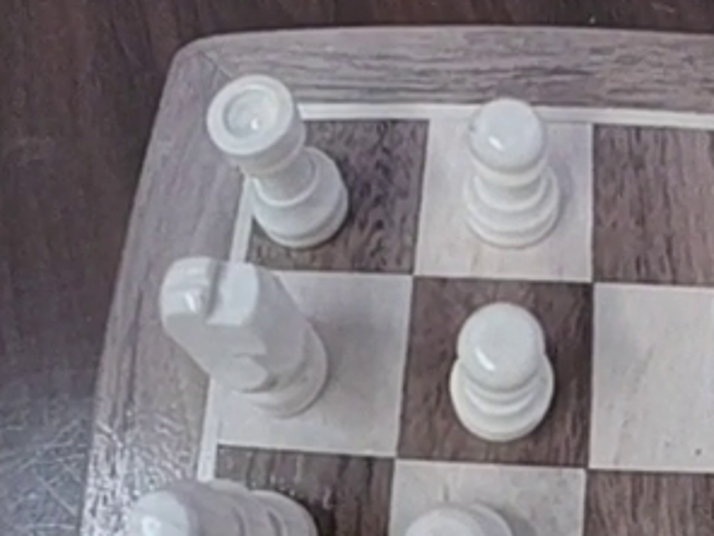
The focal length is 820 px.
Tell me how far into the scene the spot at pixel (531, 211) sits, measured from the camera. Round it.

5 inches

Find the distance between the spot at pixel (510, 252) and the camera. Round it.

5 inches

the depth at the spot at pixel (63, 71)? Round it.

8 inches

At what distance from the camera does the spot at pixel (531, 500) appear? Round it.

5 inches

what depth is the spot at pixel (664, 295) at
Round it.

5 inches

Depth estimate for the spot at pixel (471, 409), please. Round it.

5 inches

In this photo, does the spot at pixel (481, 146) lie less than 2 inches from the point the shot was taken from? Return a boolean.

False

